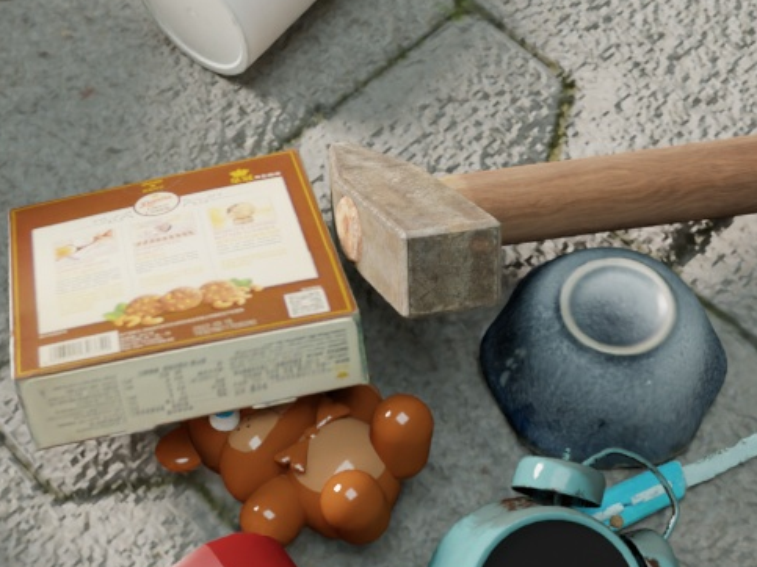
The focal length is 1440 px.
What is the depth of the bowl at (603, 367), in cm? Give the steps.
Endpoints: (477, 356), (726, 356)
Real size ≈ 11.1 cm
Size in the image = 726 − 477 = 249 px
Distance = focal length × real size ÷ size in the image = 1440 × 11.1 ÷ 249 = 64.2 cm
